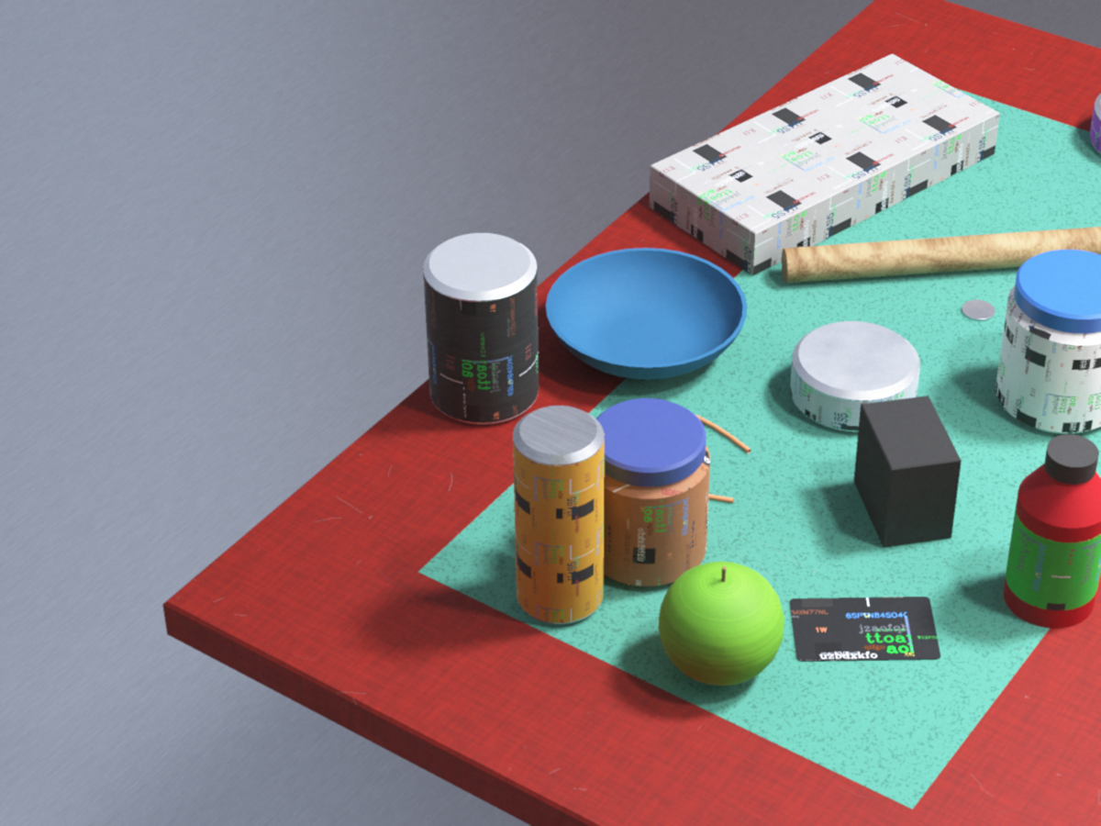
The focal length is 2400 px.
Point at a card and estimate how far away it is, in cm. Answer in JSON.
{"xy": [863, 629], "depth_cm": 144.9}
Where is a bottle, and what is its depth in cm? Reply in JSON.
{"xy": [1057, 537], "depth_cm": 140.5}
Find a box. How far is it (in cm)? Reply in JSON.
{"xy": [822, 162], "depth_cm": 178.0}
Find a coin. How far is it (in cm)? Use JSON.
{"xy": [978, 310], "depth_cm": 169.7}
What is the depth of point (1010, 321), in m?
1.568
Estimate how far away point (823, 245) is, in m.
1.724
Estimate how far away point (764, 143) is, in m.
1.801
